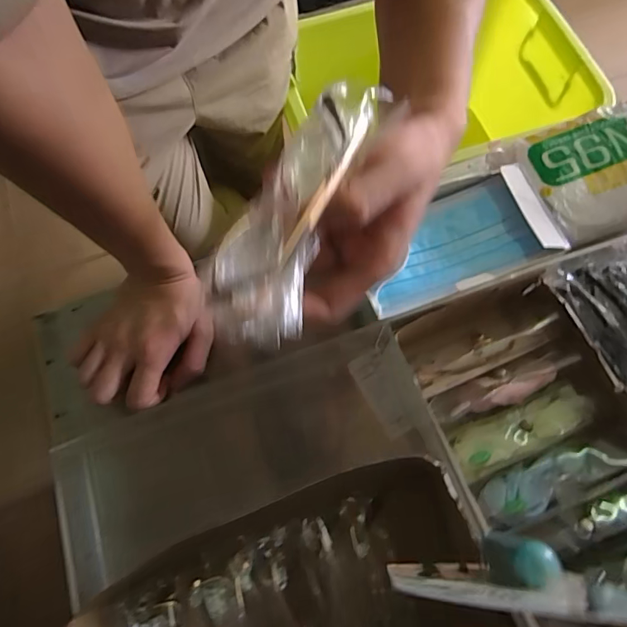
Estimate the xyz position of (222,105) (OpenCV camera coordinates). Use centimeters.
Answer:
(-12.6, -28.9, 59.5)

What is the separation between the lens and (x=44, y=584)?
3.553 feet

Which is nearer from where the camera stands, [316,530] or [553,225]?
[316,530]

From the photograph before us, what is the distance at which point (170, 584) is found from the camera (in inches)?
13.14

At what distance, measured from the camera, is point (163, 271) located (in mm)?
380

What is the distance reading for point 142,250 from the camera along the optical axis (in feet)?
1.14

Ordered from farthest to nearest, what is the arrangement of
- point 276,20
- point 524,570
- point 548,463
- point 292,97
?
1. point 292,97
2. point 276,20
3. point 548,463
4. point 524,570

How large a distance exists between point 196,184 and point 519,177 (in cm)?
45.4

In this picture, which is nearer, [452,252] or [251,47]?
[452,252]

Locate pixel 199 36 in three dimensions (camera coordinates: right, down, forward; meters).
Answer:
(-0.136, -0.332, 0.512)

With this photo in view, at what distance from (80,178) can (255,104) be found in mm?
436

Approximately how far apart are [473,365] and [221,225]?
1.683 ft

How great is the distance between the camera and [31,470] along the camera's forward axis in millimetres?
1233

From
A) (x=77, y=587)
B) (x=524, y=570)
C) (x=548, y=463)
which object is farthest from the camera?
(x=548, y=463)

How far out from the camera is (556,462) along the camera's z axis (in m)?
0.36

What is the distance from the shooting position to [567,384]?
389 millimetres

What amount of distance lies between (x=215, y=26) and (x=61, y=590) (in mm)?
1322

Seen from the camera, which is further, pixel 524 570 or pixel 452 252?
pixel 452 252

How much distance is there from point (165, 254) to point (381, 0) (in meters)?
0.28

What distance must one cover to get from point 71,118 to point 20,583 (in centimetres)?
125.1

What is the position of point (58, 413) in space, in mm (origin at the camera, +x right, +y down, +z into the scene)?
(-237, 93, 397)

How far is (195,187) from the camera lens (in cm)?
64.9

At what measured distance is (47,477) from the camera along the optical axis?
1250mm
